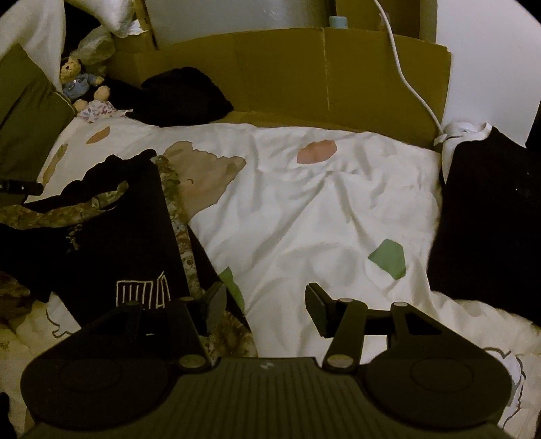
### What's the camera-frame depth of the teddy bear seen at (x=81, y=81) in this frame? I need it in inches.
Depth: 23.6 in.

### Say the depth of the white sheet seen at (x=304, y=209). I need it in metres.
Around 0.321 m.

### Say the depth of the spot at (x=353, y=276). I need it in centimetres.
Maybe 26.3 cm.

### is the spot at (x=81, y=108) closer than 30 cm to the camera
No.

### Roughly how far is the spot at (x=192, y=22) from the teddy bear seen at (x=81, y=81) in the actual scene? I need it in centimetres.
About 49.0 cm apart.

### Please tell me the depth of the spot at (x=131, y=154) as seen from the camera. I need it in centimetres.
The depth is 51.8 cm.

